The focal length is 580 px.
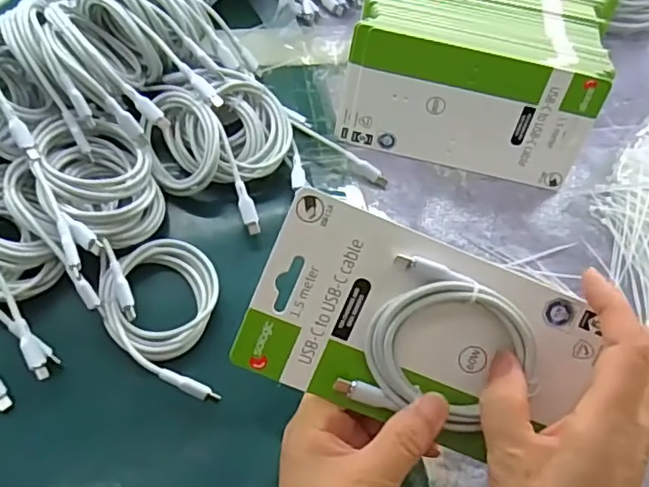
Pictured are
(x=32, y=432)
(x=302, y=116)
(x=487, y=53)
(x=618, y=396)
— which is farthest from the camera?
(x=302, y=116)

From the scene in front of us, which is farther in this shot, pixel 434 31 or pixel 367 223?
pixel 434 31

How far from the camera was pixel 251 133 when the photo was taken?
457 mm

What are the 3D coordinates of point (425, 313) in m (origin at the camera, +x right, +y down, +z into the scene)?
(0.051, 0.035, 0.293)

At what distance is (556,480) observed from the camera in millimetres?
259

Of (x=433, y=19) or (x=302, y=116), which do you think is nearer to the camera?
(x=433, y=19)

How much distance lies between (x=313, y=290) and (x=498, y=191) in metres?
0.24

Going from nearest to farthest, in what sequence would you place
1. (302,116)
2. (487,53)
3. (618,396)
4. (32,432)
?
1. (618,396)
2. (32,432)
3. (487,53)
4. (302,116)

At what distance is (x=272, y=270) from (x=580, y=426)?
15.9cm

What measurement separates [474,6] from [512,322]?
27.2cm

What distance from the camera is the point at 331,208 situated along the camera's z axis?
28.8cm

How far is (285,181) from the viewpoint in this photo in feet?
1.47

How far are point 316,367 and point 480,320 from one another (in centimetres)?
8.8

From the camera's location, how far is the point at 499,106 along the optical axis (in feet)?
1.46

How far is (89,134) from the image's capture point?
1.441 feet

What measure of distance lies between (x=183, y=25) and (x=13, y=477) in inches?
12.90

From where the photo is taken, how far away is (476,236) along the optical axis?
45.2cm

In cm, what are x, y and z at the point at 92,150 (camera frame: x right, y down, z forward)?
(-17.2, -6.9, 42.9)

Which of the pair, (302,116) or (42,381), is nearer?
(42,381)

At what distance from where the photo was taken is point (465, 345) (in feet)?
1.00

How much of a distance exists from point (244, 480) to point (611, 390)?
0.700 ft

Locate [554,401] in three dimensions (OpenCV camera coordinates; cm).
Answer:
(12.1, 8.3, 30.8)

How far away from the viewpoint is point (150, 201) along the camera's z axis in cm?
42.6
